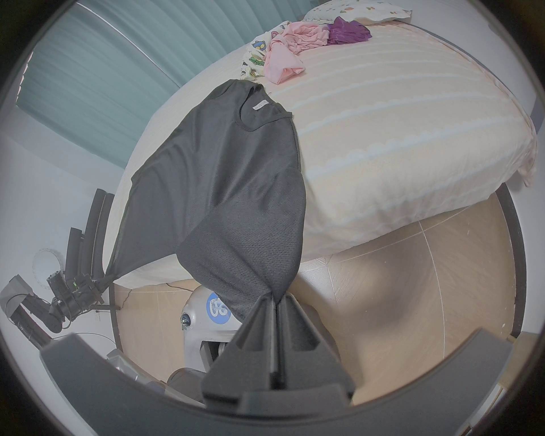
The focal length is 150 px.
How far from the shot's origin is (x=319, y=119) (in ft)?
0.627

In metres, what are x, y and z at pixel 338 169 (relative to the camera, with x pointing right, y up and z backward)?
(0.080, 0.059, -0.163)

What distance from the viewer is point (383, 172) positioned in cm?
14.7

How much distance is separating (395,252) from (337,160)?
0.488 m

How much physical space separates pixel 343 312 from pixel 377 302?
0.129m

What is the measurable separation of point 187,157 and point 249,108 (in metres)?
0.157

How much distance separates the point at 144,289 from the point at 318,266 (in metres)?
1.455

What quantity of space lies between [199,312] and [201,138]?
46.9cm

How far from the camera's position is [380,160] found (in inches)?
5.79

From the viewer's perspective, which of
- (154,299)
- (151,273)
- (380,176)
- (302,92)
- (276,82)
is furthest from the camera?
(154,299)

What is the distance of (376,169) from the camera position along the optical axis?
0.149 meters

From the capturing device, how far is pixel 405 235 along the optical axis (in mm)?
427

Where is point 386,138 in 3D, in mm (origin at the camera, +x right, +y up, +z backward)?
(147, 103, -145)

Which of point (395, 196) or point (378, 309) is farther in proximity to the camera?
point (378, 309)

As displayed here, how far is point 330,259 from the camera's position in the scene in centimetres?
52.0

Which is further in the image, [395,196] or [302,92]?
[302,92]

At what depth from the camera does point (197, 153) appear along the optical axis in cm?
25.5

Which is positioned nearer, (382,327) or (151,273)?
(151,273)

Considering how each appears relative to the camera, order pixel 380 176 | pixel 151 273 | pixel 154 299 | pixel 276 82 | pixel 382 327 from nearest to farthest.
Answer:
1. pixel 380 176
2. pixel 276 82
3. pixel 151 273
4. pixel 382 327
5. pixel 154 299

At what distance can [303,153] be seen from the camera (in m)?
0.185

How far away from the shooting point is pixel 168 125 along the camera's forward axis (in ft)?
1.646

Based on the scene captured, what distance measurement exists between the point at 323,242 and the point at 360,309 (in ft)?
1.381

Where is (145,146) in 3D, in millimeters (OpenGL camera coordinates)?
(-694, 390, -595)
